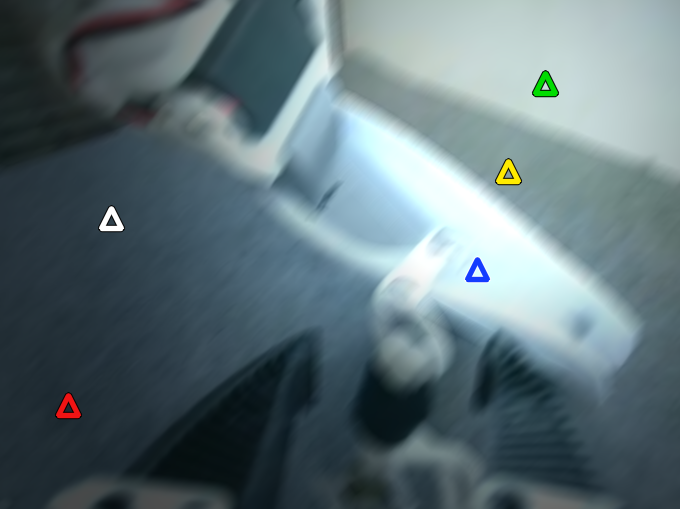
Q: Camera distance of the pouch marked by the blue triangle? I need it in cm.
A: 12 cm
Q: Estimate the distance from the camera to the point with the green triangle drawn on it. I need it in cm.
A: 48 cm
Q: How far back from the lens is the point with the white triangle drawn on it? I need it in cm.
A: 42 cm
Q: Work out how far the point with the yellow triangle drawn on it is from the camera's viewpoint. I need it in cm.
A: 44 cm
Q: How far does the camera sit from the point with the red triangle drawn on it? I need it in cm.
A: 28 cm
